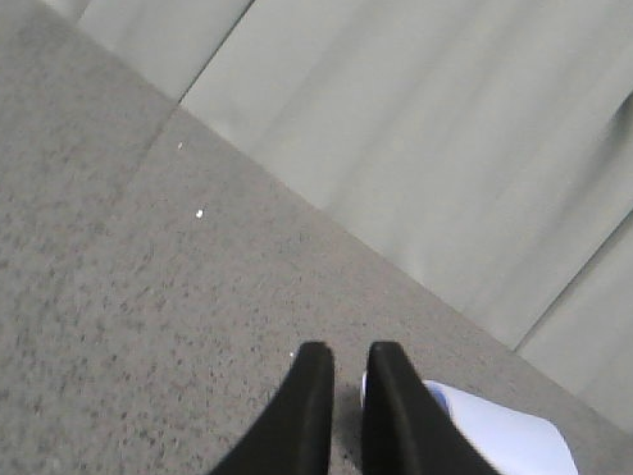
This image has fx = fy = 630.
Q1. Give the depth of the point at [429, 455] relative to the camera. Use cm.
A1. 7.8

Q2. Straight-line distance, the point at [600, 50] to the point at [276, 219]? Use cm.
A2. 34.7

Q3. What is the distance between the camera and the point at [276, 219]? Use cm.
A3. 55.1

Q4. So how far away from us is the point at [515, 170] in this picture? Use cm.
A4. 62.7

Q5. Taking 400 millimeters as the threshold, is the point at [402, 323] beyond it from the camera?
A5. Yep.

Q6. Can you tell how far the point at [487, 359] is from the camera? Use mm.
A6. 612

